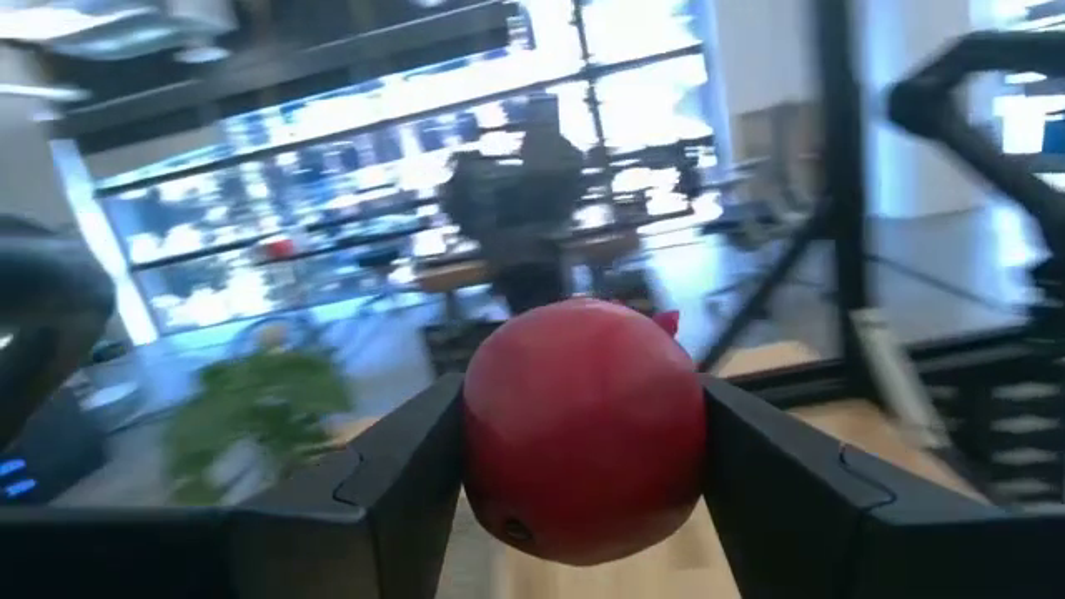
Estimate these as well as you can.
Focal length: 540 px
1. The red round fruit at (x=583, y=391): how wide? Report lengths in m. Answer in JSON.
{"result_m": 0.040}
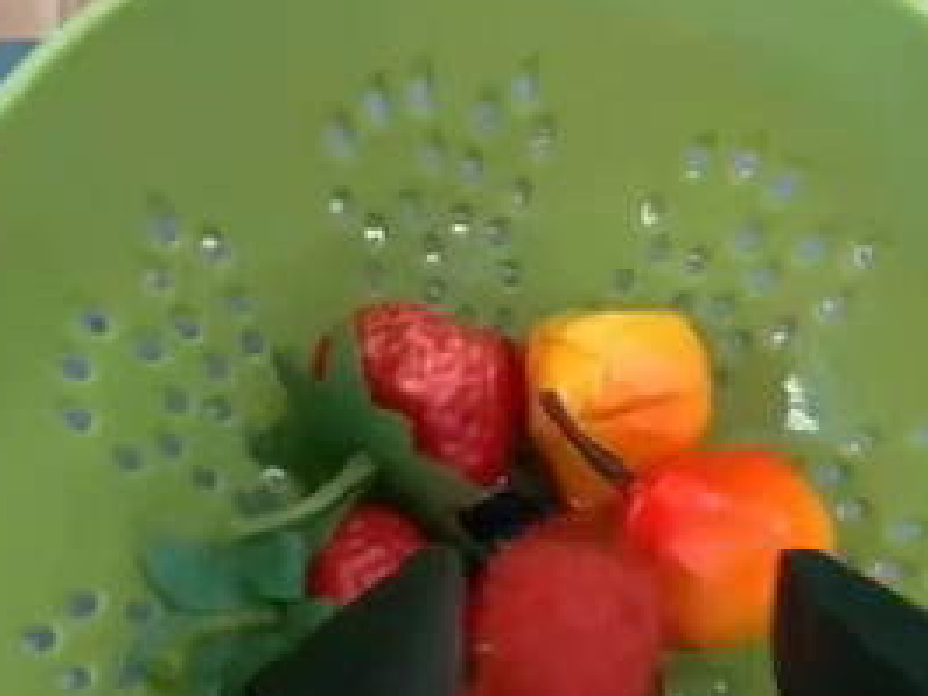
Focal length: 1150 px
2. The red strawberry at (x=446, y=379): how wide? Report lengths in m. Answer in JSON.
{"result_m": 0.016}
